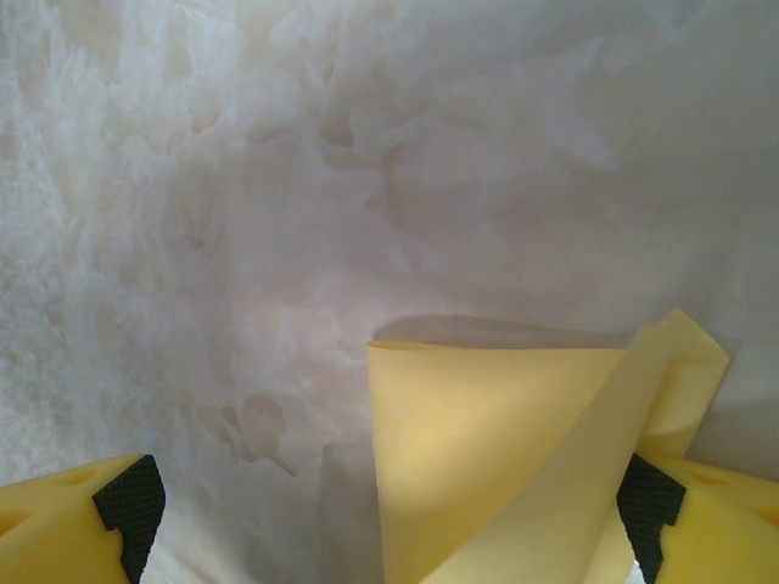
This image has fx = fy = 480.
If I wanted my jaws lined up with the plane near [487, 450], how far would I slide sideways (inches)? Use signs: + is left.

-0.9

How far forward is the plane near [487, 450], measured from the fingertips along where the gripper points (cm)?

1.7

